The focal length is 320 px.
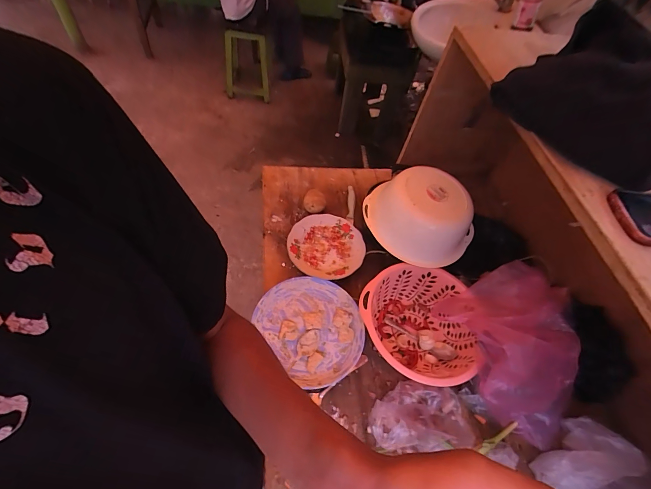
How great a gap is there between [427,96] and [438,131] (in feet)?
0.432

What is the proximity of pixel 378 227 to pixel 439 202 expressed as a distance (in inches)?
5.34

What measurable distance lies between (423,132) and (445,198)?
0.296 metres

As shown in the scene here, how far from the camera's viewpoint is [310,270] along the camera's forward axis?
72.7 cm

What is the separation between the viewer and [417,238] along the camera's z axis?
0.669 meters

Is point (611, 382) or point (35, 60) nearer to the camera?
point (35, 60)

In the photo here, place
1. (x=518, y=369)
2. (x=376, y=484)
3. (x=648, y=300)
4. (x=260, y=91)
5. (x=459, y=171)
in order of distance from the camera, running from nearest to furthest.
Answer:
(x=376, y=484)
(x=648, y=300)
(x=518, y=369)
(x=459, y=171)
(x=260, y=91)

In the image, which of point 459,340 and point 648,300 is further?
point 459,340

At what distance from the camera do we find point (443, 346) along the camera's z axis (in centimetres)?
67.9

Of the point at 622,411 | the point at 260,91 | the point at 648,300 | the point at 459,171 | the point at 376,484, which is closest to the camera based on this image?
the point at 376,484

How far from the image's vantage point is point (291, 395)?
0.239 m

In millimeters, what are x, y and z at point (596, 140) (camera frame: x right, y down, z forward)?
(346, -132, 409)

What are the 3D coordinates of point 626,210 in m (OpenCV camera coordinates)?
(0.362, -0.040, 0.385)

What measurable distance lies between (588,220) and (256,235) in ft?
4.718

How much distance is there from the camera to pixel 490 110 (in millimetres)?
761

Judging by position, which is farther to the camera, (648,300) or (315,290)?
(315,290)

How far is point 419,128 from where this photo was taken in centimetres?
87.3

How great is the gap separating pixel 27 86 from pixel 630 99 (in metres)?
0.574

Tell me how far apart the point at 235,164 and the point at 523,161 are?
5.299ft

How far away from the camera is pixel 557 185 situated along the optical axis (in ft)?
1.383

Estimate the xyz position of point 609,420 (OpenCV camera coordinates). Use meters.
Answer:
(0.535, 0.331, 0.605)

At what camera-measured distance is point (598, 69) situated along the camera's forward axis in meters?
0.399

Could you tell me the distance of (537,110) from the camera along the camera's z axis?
0.450 meters
